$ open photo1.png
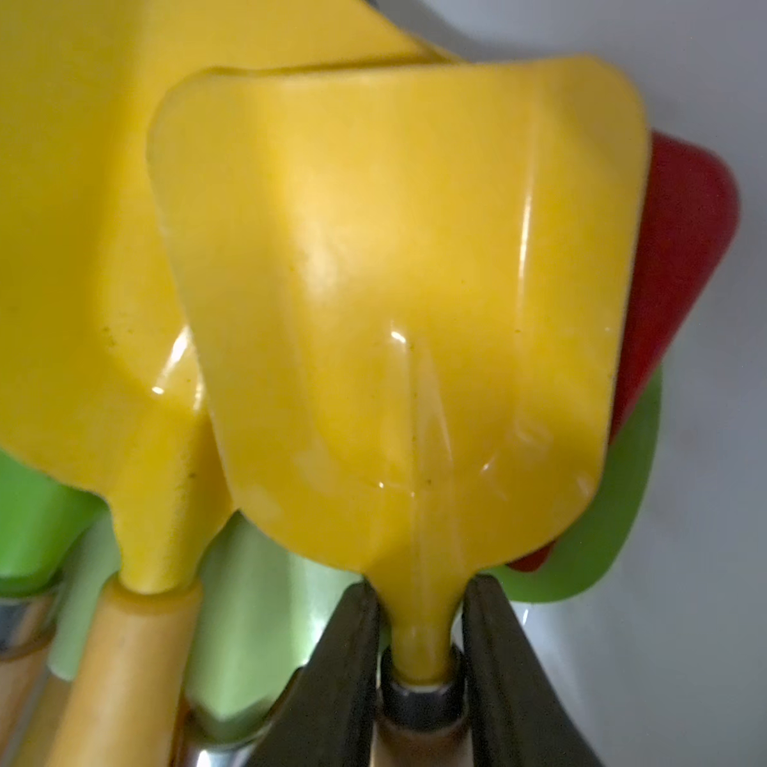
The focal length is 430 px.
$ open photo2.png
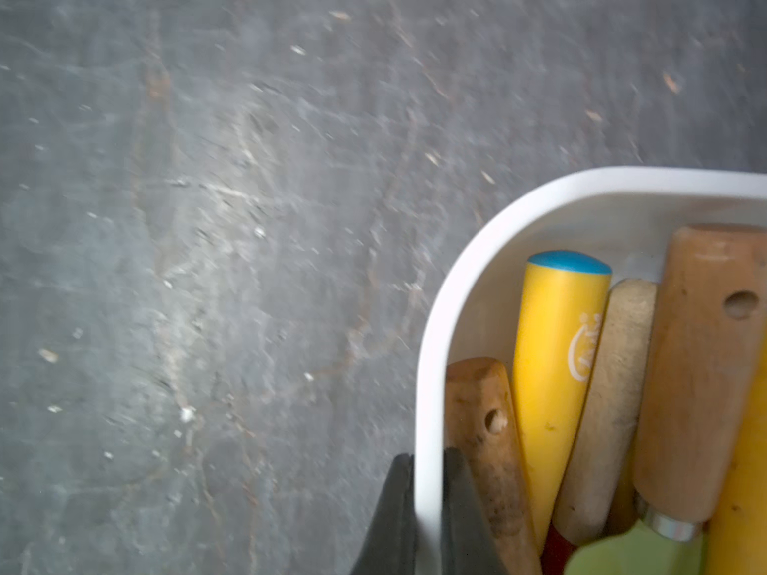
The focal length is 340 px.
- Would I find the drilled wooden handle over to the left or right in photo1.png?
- Left.
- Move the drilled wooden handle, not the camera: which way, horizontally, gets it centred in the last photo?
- Left.
